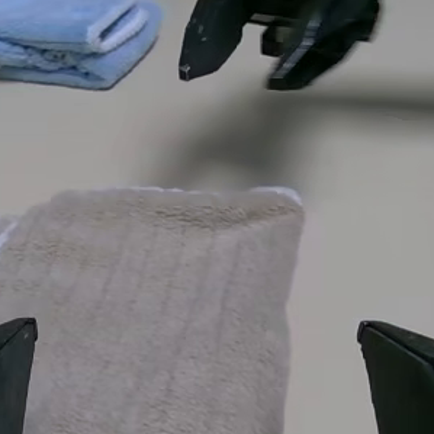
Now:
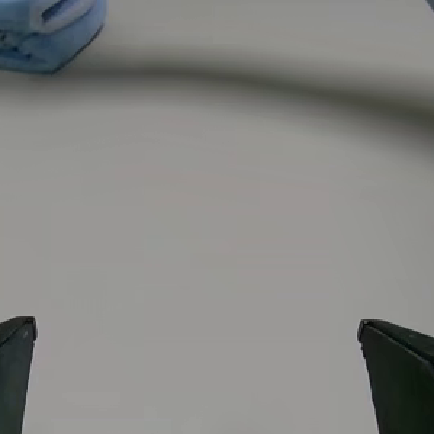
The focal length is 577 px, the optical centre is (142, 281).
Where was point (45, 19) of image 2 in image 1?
[103, 38]
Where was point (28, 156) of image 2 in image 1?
[86, 176]
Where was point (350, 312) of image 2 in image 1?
hidden
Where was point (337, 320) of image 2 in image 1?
hidden
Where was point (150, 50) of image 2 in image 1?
hidden
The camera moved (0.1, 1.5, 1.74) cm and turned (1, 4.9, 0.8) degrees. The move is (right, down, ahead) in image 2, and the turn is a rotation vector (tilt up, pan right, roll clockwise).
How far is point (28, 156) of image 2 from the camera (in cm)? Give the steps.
Match in image 1: (86, 176)
Lens distortion: small
With the camera's turn undone = (86, 176) rotated by (-1, -4.9, -0.8) degrees = (34, 186)
Disparity in y = 186 − 156 = 30 px
Pixels from centre = 186 − 281 = -95 px
Depth = (focal length × move down − pixels from centre × move ahead) / disparity = (577 × 1.5 − (-95) × 1.74) / 30 = (865.5 − (-165.3)) / 30 = 1030.8 / 30 = 34.4 cm
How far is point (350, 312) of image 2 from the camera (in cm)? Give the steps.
Match in image 1: hidden, so can't triangulate
Estimated depth ≈ 23.6 cm
